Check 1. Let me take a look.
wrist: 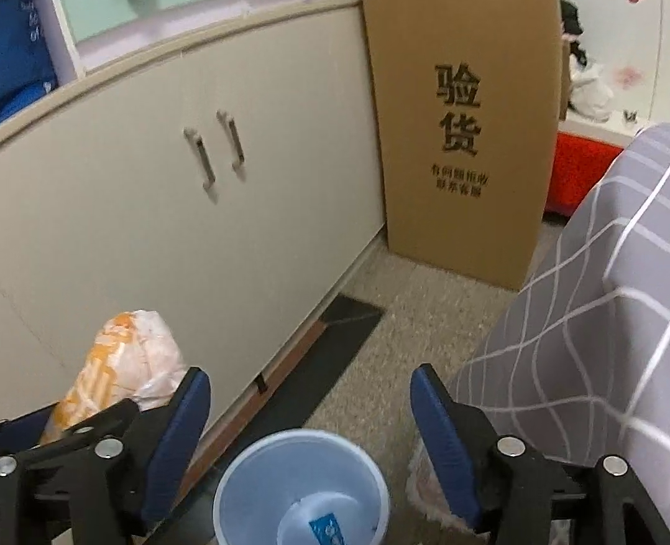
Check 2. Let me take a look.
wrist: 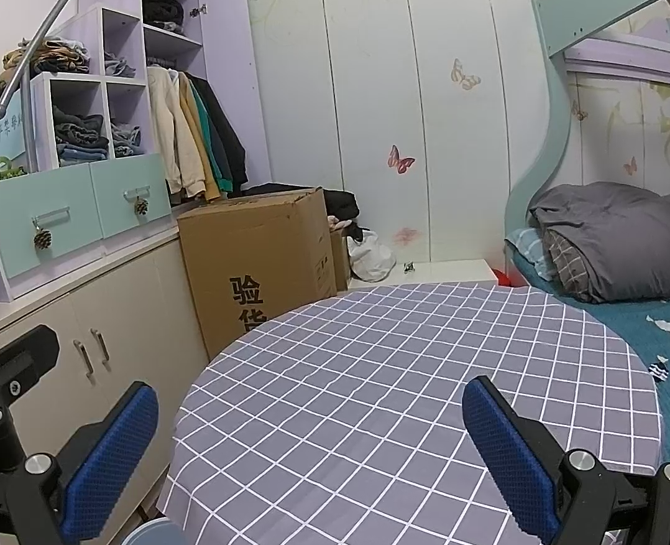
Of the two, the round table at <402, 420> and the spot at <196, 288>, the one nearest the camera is the round table at <402, 420>.
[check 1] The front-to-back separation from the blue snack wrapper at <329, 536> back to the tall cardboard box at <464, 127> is 22.6 cm.
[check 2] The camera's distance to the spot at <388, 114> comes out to 165.9 cm.
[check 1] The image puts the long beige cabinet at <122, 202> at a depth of 45.7 cm.
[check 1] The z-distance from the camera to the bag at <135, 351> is 17.1 cm.
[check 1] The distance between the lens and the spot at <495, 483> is 6.8 cm.
